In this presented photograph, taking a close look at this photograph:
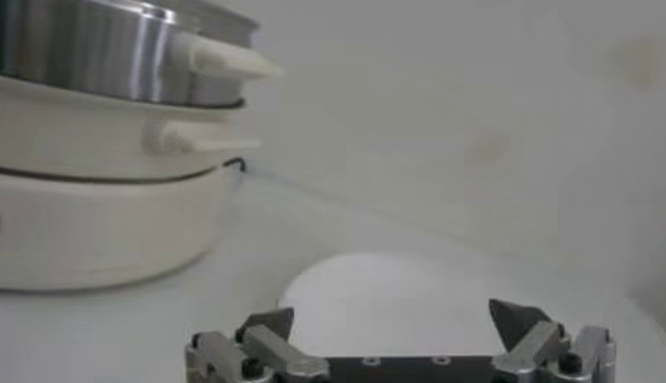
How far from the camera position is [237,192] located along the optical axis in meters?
0.68

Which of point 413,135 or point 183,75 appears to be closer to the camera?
point 183,75

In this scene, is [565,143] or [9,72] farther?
[565,143]

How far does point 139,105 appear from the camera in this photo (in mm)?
332

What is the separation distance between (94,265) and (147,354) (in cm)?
8.4

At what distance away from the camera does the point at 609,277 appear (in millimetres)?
685

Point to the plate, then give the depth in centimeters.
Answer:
(384, 290), 47.0 centimeters

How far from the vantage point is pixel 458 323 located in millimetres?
449

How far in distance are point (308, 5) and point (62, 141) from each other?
0.49m

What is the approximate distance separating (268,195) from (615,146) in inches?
19.57

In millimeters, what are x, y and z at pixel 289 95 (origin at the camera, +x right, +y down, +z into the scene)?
(-65, -144, 741)

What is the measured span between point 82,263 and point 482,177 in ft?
1.73

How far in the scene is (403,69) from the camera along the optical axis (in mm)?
696

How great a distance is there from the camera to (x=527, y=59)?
0.65 meters

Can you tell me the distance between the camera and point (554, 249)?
0.69m

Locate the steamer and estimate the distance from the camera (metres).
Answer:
(47, 43), 0.302 metres

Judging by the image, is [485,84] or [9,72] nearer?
[9,72]

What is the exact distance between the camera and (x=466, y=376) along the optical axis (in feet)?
0.49

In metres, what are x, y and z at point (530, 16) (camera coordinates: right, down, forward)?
(0.270, -0.238, 0.640)
